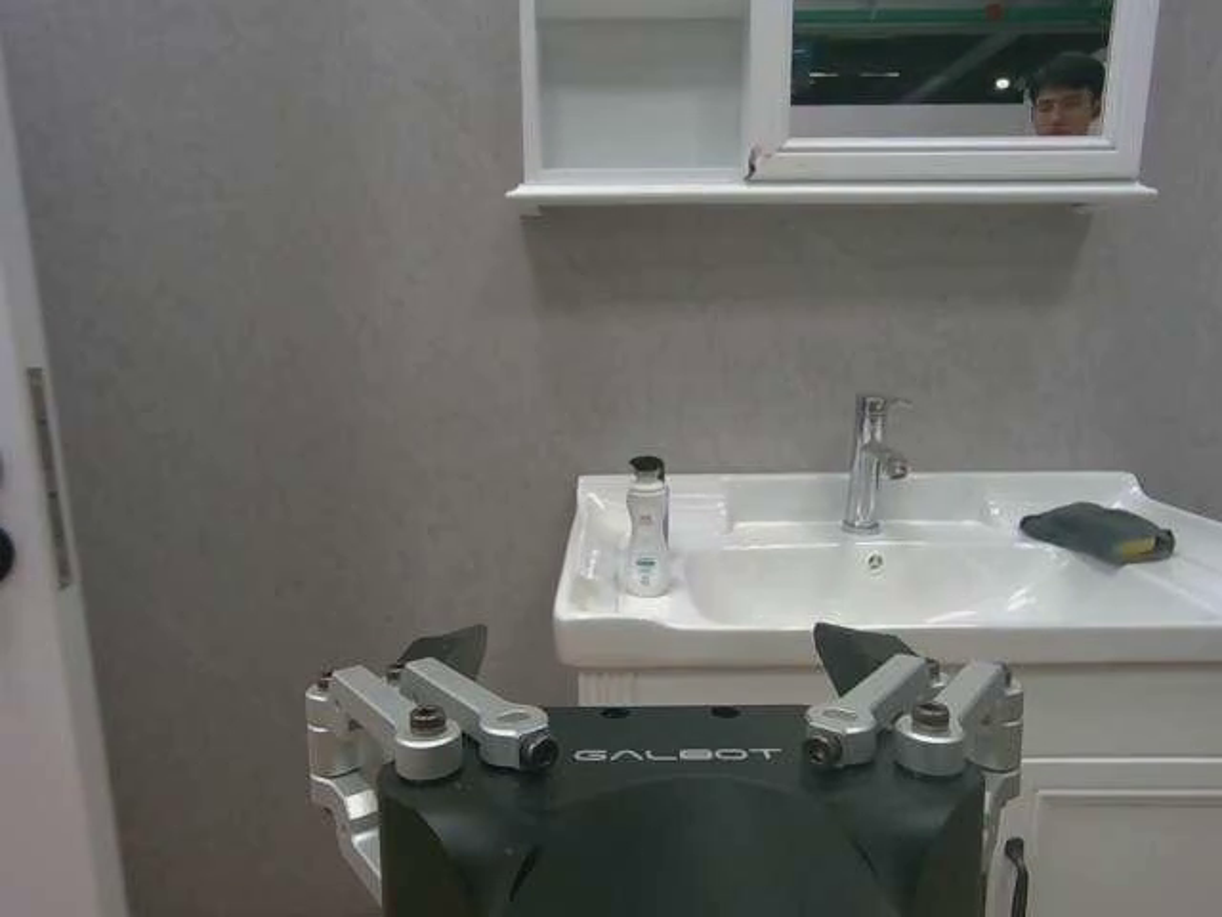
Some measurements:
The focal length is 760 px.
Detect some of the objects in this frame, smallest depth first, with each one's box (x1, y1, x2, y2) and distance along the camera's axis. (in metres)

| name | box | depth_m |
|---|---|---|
| white door | [0, 55, 126, 917] | 0.549 |
| white vanity cabinet | [579, 663, 1222, 917] | 0.644 |
| white door | [989, 758, 1222, 917] | 0.650 |
| white bottle | [621, 457, 670, 598] | 0.743 |
| dark gray cloth | [1020, 502, 1176, 565] | 0.846 |
| white sink | [554, 474, 1222, 669] | 0.916 |
| white vanity cabinet | [510, 0, 1159, 208] | 0.927 |
| silver faucet | [842, 395, 911, 535] | 0.941 |

